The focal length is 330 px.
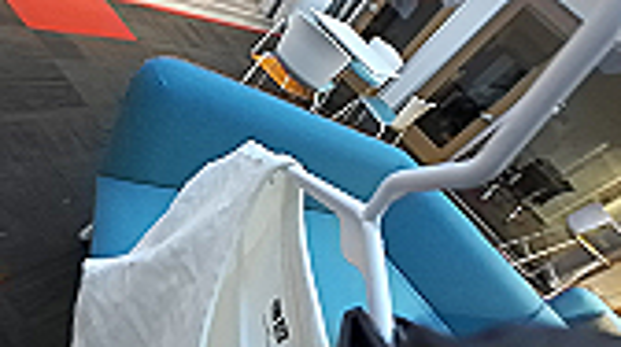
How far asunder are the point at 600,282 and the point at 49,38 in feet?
17.784

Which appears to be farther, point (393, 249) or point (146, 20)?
point (146, 20)

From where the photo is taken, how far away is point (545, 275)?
3920mm

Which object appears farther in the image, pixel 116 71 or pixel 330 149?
pixel 116 71

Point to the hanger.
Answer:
[445,167]

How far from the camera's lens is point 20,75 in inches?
63.90

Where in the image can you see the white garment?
(212, 267)

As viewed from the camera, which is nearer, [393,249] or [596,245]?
[393,249]

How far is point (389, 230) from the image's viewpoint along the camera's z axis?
1.433 metres

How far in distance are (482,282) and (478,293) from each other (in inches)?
1.83

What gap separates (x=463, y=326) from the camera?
131.6cm

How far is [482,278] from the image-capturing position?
4.241 feet

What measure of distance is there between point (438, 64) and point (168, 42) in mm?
2984

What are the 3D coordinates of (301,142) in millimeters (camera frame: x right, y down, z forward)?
(-17, -141, 1147)

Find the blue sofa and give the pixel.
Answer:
(231, 112)

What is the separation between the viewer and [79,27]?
2.103 meters

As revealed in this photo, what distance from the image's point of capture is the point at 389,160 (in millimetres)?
1461

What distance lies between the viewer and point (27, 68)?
168.0cm

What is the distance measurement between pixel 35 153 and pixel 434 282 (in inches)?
70.40

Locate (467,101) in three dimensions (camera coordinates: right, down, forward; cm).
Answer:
(200.4, -101.0, 410.3)
